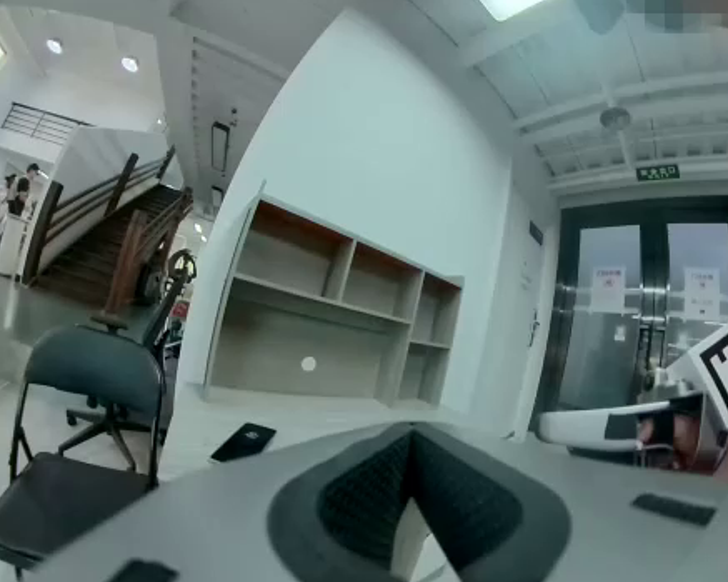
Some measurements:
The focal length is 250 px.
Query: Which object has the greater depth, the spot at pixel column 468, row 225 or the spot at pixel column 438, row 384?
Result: spot at pixel column 468, row 225
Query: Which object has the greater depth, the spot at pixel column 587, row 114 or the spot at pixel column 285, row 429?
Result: spot at pixel column 587, row 114
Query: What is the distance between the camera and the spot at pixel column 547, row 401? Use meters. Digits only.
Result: 1.88
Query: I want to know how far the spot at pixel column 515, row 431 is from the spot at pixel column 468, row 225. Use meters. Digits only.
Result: 1.83
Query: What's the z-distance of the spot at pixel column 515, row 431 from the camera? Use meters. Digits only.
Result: 1.76
